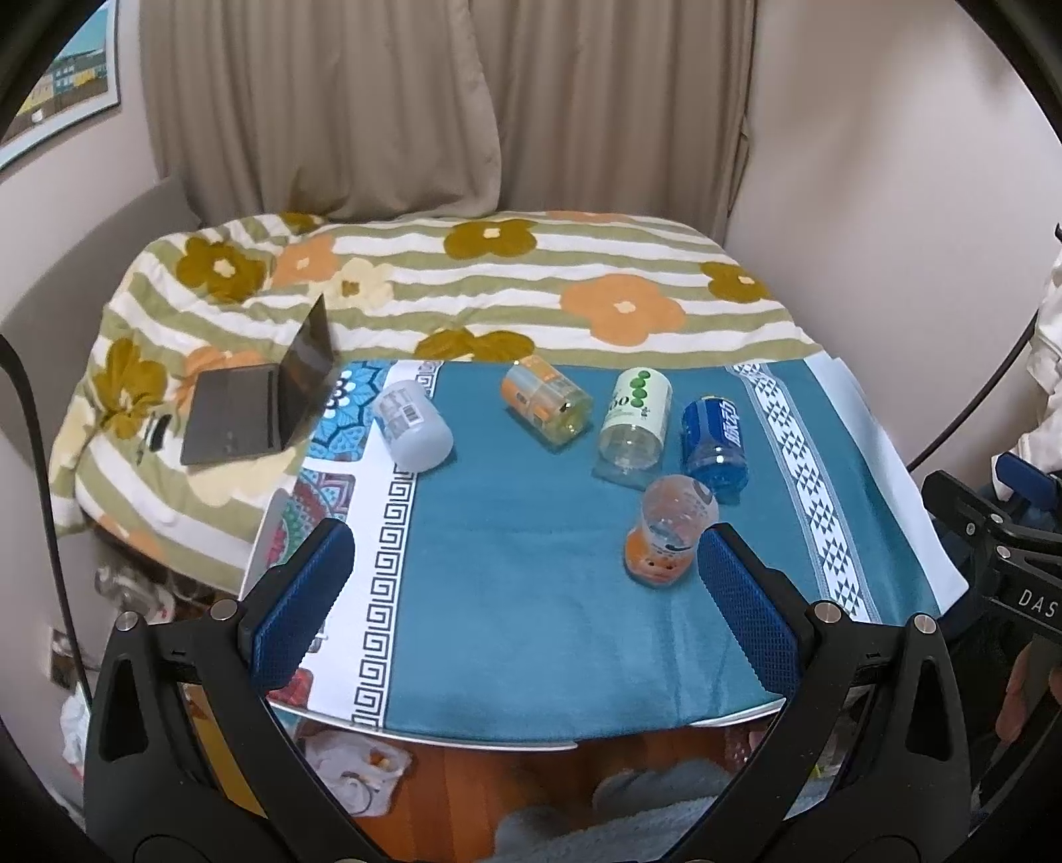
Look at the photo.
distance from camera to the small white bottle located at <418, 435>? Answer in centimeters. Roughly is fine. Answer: It's about 35 cm away.
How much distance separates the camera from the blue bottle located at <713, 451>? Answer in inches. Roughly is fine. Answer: 13 in.
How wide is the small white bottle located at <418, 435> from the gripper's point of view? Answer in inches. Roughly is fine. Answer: It's about 2 in across.
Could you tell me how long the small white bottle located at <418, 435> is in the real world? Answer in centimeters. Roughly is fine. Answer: It measures roughly 9 cm.
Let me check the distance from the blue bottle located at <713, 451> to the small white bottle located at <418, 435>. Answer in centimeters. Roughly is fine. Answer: approx 26 cm
